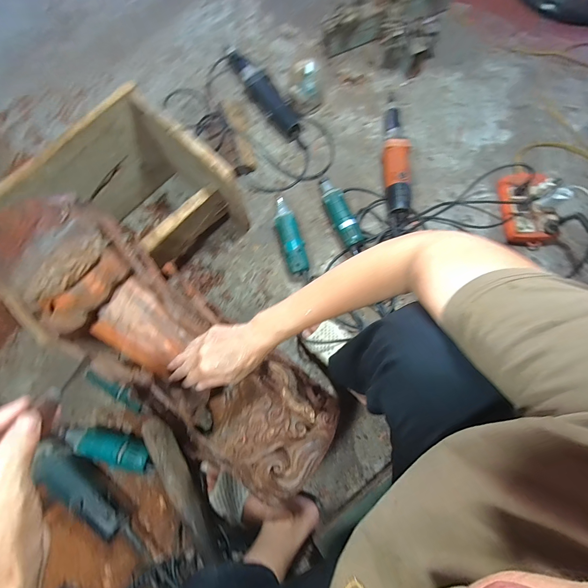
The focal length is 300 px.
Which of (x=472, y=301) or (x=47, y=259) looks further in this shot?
(x=47, y=259)

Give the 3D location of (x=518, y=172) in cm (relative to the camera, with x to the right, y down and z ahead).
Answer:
(54.7, -29.6, 72.9)

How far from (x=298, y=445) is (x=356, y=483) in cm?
24.0

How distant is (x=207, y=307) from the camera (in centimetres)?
48.8

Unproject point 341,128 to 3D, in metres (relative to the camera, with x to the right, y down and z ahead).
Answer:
(0.132, -0.460, 0.832)

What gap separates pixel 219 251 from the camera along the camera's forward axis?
0.755 m

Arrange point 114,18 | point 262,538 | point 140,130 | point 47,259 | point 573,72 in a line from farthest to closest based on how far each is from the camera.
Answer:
point 114,18 > point 573,72 > point 140,130 > point 262,538 > point 47,259

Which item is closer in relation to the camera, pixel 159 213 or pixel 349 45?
pixel 159 213

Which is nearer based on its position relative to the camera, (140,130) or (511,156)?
(140,130)

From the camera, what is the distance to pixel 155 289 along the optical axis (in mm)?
469

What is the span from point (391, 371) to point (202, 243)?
24.55 inches

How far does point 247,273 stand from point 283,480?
448 mm

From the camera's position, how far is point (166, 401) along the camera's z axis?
0.438 m

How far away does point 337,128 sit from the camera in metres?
0.833

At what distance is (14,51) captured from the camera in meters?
0.991

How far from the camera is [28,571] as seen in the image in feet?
0.734

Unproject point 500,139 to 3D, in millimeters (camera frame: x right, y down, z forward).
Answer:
(545, -408, 793)

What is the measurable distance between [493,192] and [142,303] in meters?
0.858

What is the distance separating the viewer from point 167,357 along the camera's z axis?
0.469 m

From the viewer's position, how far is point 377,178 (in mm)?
793

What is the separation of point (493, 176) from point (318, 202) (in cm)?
44.9

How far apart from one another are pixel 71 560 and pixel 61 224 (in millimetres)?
643

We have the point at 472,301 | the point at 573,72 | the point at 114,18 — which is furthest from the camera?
the point at 114,18
